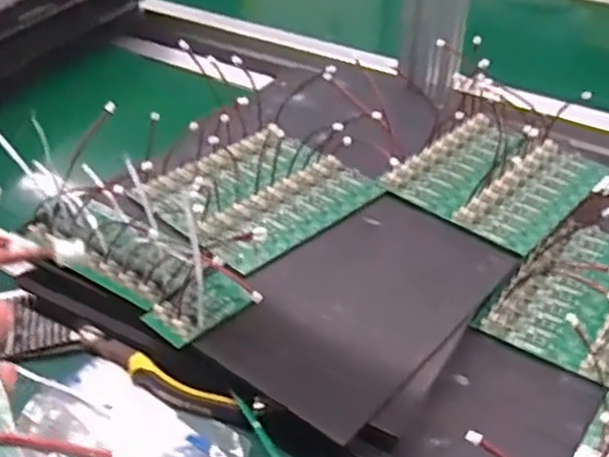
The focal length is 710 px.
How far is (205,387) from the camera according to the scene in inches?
21.11

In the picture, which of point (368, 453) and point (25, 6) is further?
point (25, 6)

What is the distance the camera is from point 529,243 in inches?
25.38

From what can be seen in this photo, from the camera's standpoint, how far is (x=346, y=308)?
572 millimetres

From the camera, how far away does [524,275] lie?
658 millimetres

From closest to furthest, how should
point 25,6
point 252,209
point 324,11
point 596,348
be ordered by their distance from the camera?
point 596,348 < point 252,209 < point 25,6 < point 324,11

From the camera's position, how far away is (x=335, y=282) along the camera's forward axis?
59.6cm

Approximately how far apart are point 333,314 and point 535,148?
1.104 feet

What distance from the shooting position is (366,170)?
2.394ft

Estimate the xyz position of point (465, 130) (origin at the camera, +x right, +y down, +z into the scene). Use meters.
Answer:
(0.175, -0.106, 0.788)

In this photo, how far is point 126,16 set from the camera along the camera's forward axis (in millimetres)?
1067

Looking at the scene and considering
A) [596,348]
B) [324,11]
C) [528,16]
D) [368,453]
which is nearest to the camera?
[368,453]

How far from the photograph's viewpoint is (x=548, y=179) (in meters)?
0.727

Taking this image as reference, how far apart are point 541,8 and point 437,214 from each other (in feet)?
2.658

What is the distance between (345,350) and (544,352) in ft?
0.577

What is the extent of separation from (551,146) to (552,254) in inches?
5.91

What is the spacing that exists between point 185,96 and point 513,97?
21.21 inches

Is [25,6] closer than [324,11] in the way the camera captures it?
Yes

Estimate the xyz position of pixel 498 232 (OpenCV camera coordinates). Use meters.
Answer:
(0.177, 0.004, 0.657)

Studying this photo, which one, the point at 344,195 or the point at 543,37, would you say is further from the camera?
the point at 543,37

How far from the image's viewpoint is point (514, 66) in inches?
55.44

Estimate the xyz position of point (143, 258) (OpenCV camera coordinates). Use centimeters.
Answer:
(-13.0, 2.4, 56.8)

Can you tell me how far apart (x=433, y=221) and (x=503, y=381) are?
16.8cm
